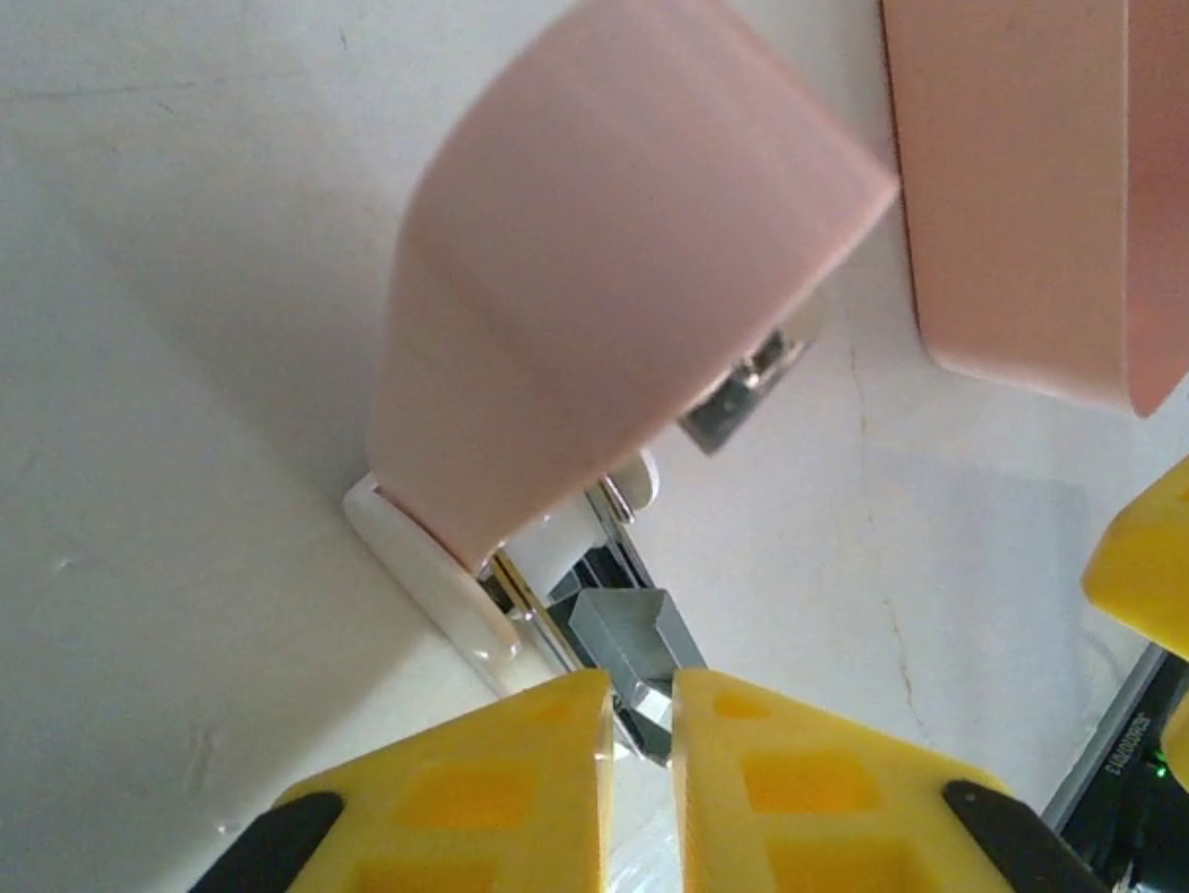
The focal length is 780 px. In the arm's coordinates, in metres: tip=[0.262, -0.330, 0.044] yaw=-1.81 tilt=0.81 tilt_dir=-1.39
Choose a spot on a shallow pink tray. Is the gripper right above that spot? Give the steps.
Shallow pink tray: at (1064, 146)
Spot straight below the gripper: (596, 683)
Offset right in the image ≈ 0.088 m
Offset up in the image ≈ 0.074 m
Image right, in the arm's axes = (cos(yaw), sin(yaw)) = (cos(-1.81), sin(-1.81)) = (-0.237, -0.972)
Image up, in the arm's axes = (-sin(yaw), cos(yaw)) = (0.972, -0.237)
Move = offset right * image right + offset up * image up = 0.088 * (-0.237, -0.972) + 0.074 * (0.972, -0.237) = (0.051, -0.103) m
New position = tip + move = (0.262, -0.330) + (0.051, -0.103) = (0.313, -0.433) m
Length of the move = sqrt(0.051^2 + (-0.103)^2) = 0.115 m
Lined up (within 0.02 m)? 0.115 >= 0.02, so no
